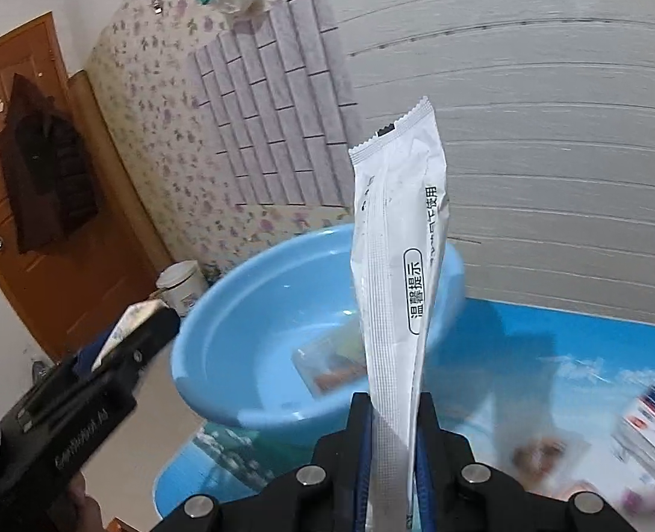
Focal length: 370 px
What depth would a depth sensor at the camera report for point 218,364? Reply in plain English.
Point 218,364 has a depth from the camera of 0.33 m.
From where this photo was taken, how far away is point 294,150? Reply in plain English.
The distance from the camera to point 294,150 comes out to 1.02 m.
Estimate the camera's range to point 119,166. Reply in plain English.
In camera coordinates, point 119,166 has a depth of 1.86 m.
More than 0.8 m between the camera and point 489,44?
no
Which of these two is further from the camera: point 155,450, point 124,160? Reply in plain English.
In terms of distance to the camera, between point 155,450 and point 124,160 the larger belongs to point 124,160.
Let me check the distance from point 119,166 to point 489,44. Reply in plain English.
The actual distance between point 119,166 and point 489,44 is close to 2.01 m.
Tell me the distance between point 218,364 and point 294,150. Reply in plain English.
Point 218,364 and point 294,150 are 0.81 m apart.
